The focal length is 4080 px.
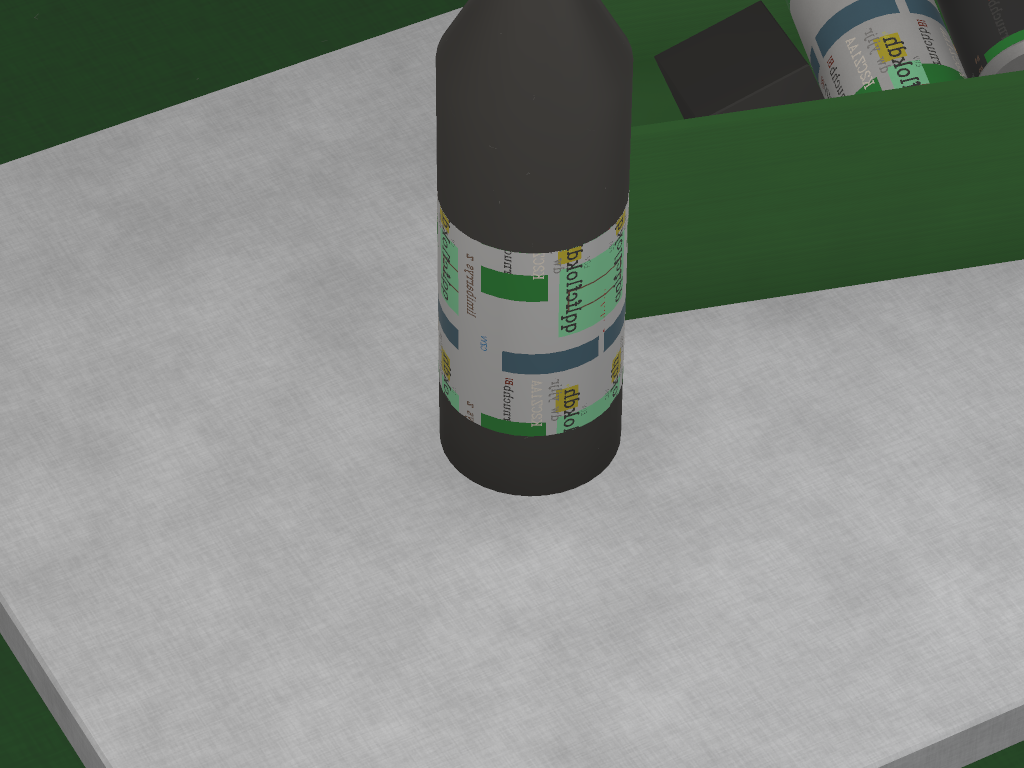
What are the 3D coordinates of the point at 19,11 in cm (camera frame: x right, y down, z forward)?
(-38.8, -29.4, 321.5)

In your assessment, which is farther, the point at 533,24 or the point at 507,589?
the point at 507,589

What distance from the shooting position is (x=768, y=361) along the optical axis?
6.603 ft

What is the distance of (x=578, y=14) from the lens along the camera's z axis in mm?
1779

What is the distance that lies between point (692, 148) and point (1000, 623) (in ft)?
0.904

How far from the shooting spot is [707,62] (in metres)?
2.081

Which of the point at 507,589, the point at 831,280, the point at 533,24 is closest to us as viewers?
the point at 533,24

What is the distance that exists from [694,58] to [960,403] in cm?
23.8

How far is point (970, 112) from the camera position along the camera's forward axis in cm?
199.1

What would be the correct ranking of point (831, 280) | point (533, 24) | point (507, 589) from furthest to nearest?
point (831, 280)
point (507, 589)
point (533, 24)

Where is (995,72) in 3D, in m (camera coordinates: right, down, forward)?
(0.240, -0.154, 2.023)

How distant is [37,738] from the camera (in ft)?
8.740

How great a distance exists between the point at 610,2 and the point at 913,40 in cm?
19.1

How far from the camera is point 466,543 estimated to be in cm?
192.1

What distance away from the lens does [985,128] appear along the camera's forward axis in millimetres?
2000

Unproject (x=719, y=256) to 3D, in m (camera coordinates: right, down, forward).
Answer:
(0.103, -0.063, 2.019)

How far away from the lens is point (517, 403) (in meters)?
1.902

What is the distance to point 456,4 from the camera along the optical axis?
3224 millimetres

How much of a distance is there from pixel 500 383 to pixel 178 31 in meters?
1.355

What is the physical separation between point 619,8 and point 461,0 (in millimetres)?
1088

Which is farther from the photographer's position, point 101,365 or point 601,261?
point 101,365

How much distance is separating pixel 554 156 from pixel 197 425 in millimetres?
275
